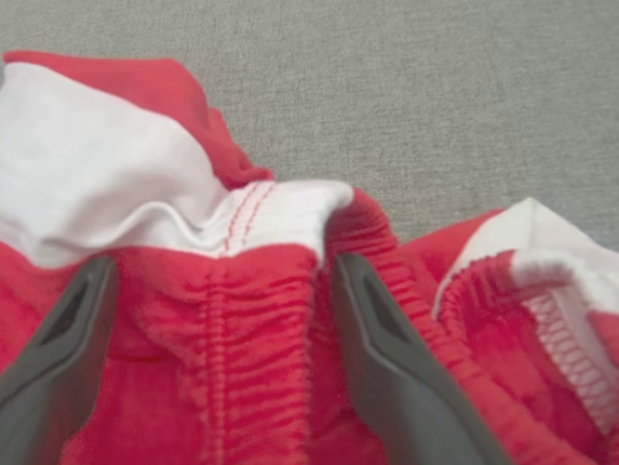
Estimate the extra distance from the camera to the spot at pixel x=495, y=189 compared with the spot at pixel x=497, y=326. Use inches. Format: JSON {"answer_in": 1.6}
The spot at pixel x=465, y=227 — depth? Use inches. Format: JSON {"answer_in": 5.3}
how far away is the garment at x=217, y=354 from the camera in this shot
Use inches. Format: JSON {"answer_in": 3.3}
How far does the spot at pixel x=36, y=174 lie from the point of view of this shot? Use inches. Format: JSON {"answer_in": 3.8}
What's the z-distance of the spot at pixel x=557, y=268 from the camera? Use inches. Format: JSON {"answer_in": 4.5}
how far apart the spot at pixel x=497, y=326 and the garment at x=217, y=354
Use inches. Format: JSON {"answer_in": 2.5}
